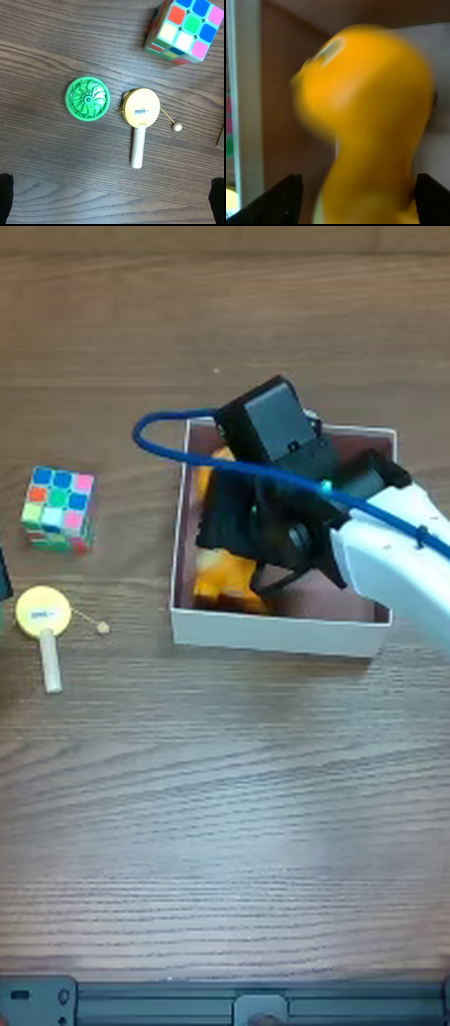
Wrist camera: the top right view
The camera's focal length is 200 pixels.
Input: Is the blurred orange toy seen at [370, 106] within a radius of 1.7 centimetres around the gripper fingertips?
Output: No.
